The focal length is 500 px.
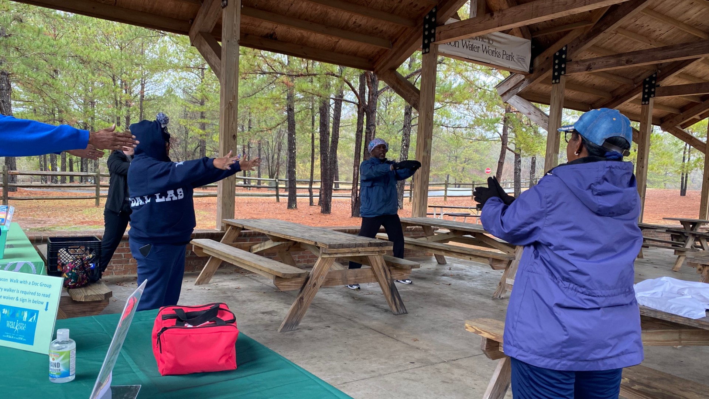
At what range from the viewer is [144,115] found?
2208 cm

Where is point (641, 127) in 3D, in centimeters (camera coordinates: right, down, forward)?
(677, -171, 1171)

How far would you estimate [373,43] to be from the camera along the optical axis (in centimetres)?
839

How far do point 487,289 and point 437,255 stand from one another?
1.86 metres

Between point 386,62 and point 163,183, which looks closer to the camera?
point 163,183

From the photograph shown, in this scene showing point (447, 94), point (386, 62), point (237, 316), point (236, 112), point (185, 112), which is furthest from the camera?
point (185, 112)

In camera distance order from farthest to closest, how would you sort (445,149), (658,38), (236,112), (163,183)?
(445,149) → (658,38) → (236,112) → (163,183)

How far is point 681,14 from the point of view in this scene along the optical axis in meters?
9.43

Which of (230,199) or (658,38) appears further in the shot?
(658,38)

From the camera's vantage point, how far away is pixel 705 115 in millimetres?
14812

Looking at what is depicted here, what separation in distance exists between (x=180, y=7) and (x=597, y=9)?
683cm

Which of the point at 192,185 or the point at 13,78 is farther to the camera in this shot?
the point at 13,78

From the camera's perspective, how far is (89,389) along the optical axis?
4.85ft

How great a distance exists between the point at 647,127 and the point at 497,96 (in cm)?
569

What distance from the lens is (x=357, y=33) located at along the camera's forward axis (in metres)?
8.24

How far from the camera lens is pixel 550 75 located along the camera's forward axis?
401 inches

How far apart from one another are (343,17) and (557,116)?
14.4ft

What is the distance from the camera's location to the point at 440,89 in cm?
1545

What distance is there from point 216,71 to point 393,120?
20.4 m

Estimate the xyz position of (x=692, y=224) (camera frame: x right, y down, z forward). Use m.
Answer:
(7.17, 0.53, 10.53)

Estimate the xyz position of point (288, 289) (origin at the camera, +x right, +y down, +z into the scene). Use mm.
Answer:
(-568, 775, 4293)

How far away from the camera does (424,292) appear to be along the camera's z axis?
239 inches

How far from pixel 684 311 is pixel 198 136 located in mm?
27813
